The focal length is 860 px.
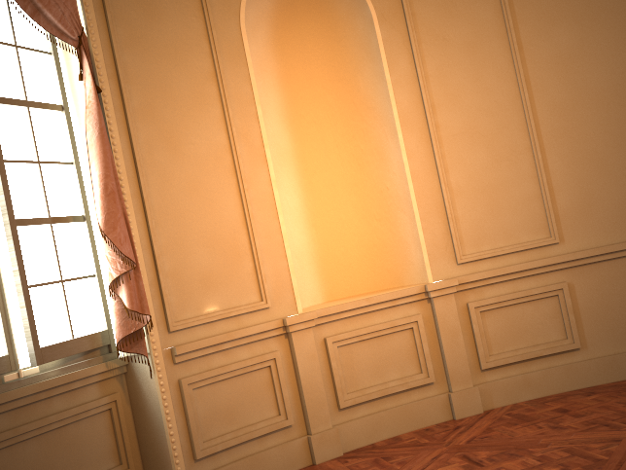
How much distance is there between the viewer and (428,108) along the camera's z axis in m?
5.68

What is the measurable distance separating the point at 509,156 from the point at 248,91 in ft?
5.93

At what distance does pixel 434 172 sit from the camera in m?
5.68

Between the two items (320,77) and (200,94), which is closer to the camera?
(200,94)

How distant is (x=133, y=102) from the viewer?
15.8 ft

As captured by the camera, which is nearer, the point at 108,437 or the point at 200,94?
the point at 108,437

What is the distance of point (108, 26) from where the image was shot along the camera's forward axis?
4776 mm

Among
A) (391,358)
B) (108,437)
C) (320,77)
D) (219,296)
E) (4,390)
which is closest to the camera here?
(4,390)

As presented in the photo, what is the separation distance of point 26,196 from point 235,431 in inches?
68.6

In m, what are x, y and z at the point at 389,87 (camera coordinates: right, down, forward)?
(0.50, -0.97, 5.65)

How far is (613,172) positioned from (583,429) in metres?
1.86

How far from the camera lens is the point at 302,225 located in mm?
5835

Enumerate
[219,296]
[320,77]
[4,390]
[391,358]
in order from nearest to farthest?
[4,390]
[219,296]
[391,358]
[320,77]

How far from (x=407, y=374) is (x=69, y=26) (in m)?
2.92

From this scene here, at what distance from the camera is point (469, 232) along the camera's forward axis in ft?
18.7

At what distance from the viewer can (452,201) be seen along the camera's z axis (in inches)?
224

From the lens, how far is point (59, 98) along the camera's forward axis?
4770 mm

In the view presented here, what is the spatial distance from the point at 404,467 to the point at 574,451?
910 millimetres

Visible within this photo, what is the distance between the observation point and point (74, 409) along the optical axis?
4445 mm

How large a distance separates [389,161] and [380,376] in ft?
4.68

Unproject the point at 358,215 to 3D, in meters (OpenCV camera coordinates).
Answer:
(0.31, -0.13, 5.94)

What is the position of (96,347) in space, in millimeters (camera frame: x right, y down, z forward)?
(-1152, 600, 4622)
